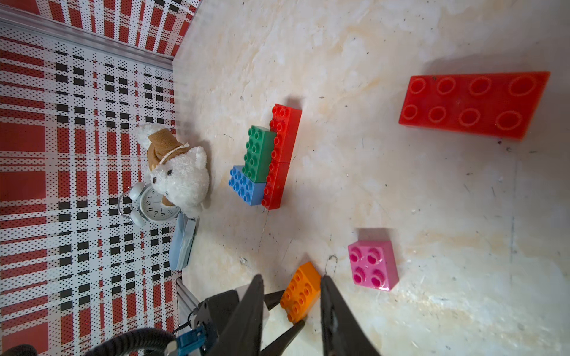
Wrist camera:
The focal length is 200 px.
If the loose red brick located at [471, 104] is to end up where the pink square is now, must it go left or right in the camera view? left
Sweeping across the image from its left edge, which of the pink square or the loose red brick located at [471, 104] would the gripper draw level with first? the pink square
If you rotated this photo by 180 degrees, would the pink square be the lower of the two, compared with the loose red brick located at [471, 104]? no
